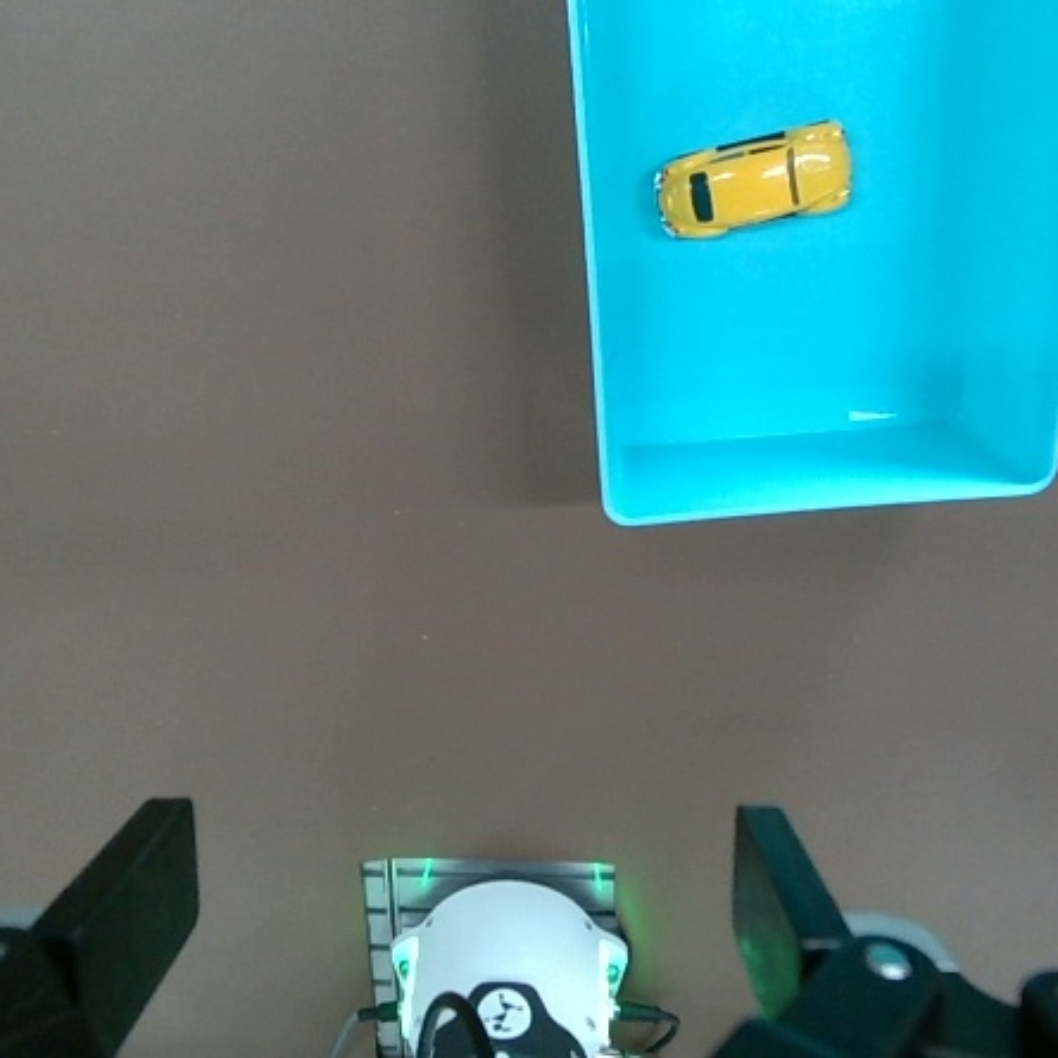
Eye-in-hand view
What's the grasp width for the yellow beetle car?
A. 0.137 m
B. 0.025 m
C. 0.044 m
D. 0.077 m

C

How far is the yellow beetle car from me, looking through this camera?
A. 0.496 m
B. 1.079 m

A

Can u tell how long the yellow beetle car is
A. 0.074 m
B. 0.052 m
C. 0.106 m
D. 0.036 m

C

